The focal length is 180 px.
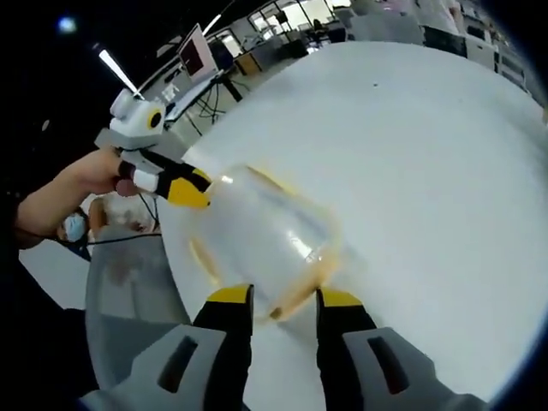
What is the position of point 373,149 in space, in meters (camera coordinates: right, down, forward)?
(0.133, -0.085, 0.226)

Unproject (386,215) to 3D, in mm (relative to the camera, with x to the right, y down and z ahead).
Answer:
(117, 7, 177)

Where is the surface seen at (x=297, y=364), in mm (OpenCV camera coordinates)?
(18, 162, 136)

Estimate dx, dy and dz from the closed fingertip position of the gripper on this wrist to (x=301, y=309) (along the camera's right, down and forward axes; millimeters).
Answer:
(11, 51, 42)

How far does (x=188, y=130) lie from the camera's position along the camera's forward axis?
108.60 inches

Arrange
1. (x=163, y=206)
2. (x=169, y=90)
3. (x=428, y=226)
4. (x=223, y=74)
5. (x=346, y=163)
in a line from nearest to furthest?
1. (x=428, y=226)
2. (x=346, y=163)
3. (x=163, y=206)
4. (x=223, y=74)
5. (x=169, y=90)

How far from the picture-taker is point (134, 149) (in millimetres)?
166

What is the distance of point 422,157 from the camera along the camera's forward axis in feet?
0.598

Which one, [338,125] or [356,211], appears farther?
[338,125]

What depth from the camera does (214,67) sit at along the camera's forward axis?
0.483 meters

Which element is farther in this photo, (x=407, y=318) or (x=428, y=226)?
(x=428, y=226)

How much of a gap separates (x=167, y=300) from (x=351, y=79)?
650mm

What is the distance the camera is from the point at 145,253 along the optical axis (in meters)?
0.312

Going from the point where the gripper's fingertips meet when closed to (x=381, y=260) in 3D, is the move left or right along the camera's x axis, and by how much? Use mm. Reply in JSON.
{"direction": "right", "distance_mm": 90}

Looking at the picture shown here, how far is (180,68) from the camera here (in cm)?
330.4

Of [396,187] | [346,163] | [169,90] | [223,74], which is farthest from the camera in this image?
[169,90]

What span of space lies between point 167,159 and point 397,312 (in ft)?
1.095

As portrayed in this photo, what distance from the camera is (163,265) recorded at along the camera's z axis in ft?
1.051

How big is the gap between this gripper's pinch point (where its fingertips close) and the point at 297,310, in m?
0.068

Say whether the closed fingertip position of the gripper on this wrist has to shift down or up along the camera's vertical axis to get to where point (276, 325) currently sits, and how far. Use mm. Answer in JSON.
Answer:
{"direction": "down", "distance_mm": 73}

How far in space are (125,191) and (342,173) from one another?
302mm

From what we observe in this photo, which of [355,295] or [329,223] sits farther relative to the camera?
[329,223]

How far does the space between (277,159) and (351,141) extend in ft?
0.418

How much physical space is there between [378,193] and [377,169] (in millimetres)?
36

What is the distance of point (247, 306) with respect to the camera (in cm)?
8.0

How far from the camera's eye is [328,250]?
0.623ft

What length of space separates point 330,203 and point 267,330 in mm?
169
